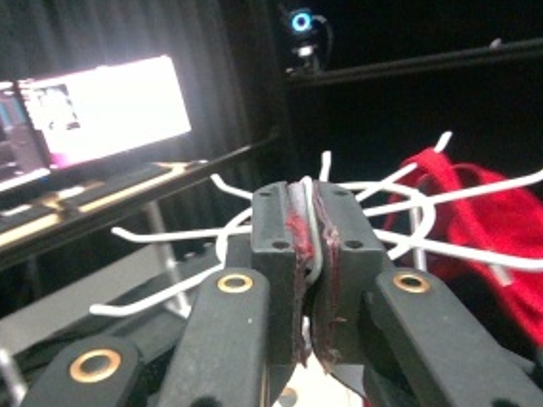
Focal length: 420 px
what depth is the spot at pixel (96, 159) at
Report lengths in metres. 1.65 meters.
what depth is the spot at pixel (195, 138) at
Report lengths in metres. 2.52 meters.
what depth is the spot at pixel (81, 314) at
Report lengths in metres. 1.70 meters.
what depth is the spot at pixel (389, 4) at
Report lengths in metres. 1.45 meters.
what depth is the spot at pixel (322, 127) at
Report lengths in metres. 1.69 meters.
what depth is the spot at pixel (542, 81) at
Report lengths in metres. 1.16 meters.
